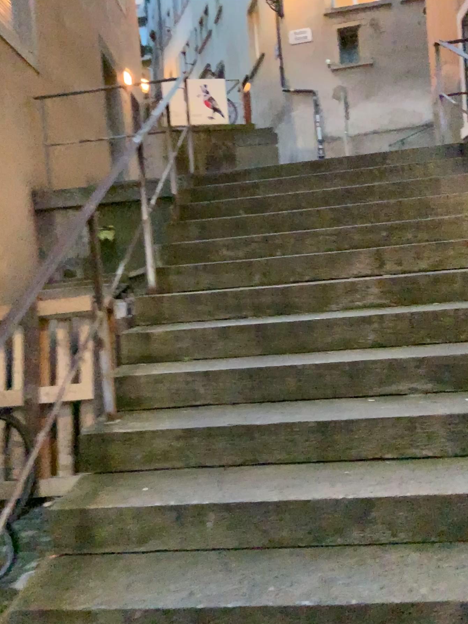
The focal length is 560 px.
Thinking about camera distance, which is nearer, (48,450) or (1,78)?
(48,450)

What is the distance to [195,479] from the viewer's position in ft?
6.62

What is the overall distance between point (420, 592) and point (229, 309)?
177 centimetres

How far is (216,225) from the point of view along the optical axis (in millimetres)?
3927

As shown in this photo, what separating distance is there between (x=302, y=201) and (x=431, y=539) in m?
2.84

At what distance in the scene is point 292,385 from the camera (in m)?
2.44

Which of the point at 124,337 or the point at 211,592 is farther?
the point at 124,337

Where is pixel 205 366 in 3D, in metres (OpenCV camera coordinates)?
(-0.13, 0.26, 2.60)

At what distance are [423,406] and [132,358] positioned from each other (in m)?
1.37

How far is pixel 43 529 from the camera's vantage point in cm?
286

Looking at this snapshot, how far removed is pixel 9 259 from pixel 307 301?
271 cm

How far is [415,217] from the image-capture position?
3.76 metres

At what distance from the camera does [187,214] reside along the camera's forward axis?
4185 mm

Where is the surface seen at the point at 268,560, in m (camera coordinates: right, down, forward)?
(0.11, 0.77, 1.73)

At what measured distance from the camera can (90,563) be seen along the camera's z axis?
1.79m

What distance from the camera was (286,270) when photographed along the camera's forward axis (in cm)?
329

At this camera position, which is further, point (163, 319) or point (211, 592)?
point (163, 319)

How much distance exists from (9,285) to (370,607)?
3720 mm

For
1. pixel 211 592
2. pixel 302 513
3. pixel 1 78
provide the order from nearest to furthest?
pixel 211 592 → pixel 302 513 → pixel 1 78

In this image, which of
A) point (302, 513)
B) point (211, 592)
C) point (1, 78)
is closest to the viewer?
point (211, 592)

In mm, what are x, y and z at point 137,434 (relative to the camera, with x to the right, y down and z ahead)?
(-379, 484, 2182)

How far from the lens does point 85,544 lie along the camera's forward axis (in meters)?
1.87

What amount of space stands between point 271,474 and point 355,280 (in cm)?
143
